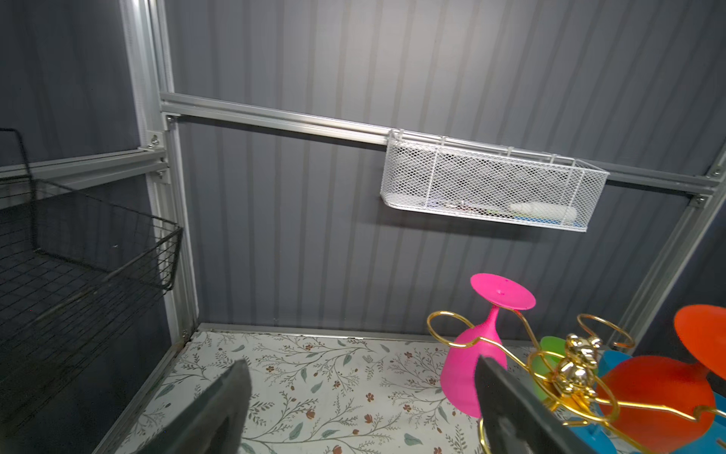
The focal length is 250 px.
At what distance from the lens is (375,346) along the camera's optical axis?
0.624 m

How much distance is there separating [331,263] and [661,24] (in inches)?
31.07

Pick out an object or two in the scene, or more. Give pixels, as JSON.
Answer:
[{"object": "orange wine glass", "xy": [660, 384]}]

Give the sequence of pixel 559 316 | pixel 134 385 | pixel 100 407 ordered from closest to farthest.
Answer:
pixel 100 407, pixel 134 385, pixel 559 316

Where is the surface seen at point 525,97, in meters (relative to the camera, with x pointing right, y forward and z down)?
(0.325, 0.510, -0.245)

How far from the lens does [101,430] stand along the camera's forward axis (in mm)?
421

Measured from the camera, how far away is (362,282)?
63.9 cm

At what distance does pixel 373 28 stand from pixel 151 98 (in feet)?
1.332

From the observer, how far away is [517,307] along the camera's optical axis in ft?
0.976

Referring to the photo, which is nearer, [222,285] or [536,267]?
[222,285]

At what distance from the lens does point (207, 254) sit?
0.584 metres

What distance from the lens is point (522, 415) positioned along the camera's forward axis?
0.224 feet

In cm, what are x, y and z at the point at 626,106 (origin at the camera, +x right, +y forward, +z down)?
(54.9, 52.9, -23.6)

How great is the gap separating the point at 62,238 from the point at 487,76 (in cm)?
71.5

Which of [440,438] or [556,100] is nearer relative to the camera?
[440,438]

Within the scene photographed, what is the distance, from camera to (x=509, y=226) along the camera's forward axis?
61.2 centimetres

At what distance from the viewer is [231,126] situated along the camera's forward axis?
1.625 feet

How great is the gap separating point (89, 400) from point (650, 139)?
115.8cm
